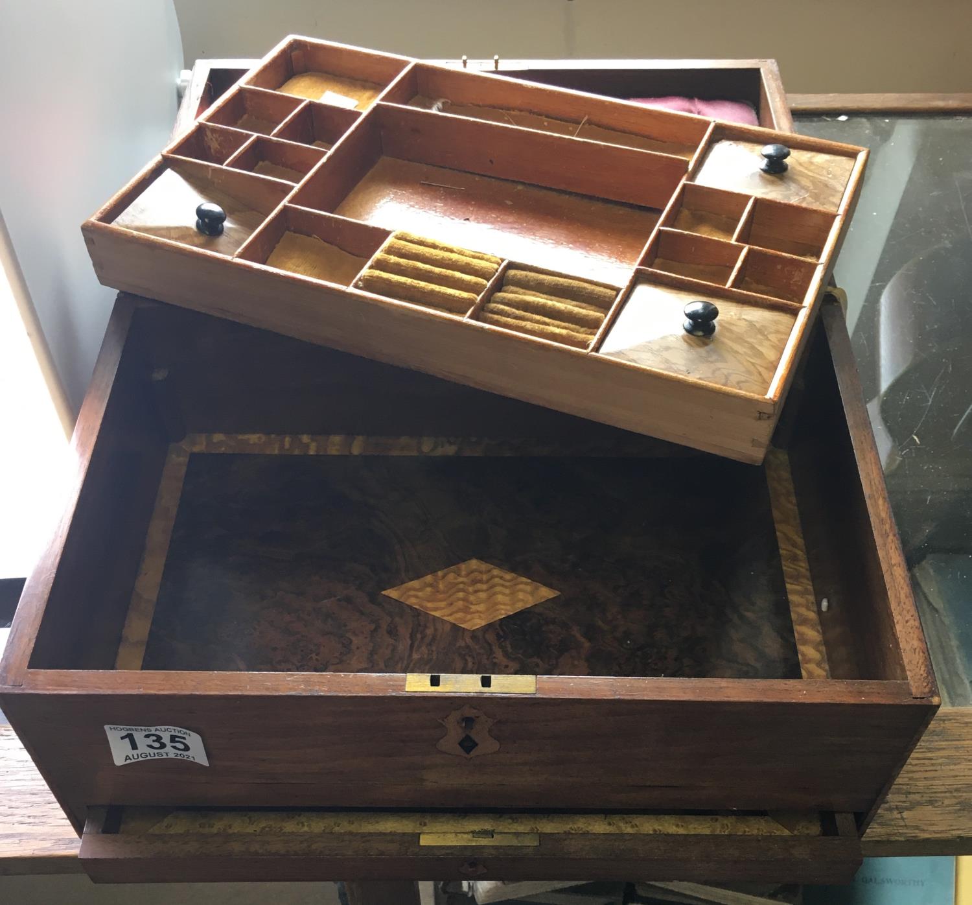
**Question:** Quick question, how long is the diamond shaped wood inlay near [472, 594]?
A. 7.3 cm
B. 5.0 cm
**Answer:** A.

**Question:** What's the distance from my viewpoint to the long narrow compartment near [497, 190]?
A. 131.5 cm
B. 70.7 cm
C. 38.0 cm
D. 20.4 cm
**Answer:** B.

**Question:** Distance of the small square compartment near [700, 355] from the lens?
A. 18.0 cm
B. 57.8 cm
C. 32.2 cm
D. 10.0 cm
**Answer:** B.

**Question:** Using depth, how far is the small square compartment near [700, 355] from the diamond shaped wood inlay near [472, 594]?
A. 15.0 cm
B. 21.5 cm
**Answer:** A.

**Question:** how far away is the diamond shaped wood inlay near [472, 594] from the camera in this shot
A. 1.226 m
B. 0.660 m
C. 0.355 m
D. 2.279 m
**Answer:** B.

